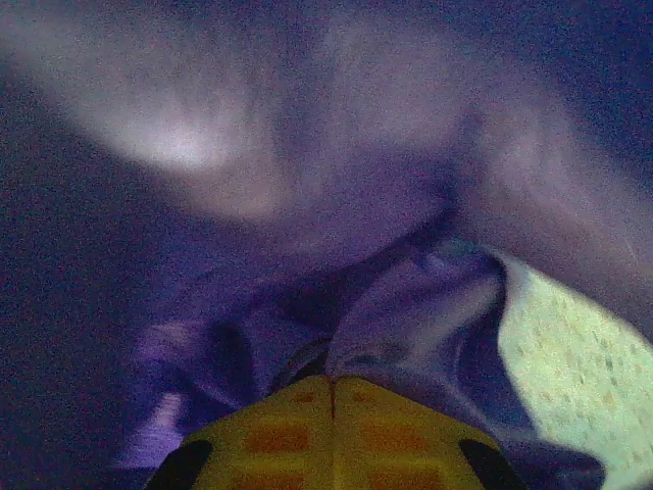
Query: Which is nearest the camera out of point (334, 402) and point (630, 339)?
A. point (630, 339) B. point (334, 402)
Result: B.
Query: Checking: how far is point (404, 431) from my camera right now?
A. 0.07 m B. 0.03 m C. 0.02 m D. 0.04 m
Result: A.
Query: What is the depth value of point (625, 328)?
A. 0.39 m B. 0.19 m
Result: B.
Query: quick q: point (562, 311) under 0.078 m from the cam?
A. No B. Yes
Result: A.
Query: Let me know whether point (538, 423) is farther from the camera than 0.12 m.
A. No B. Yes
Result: B.
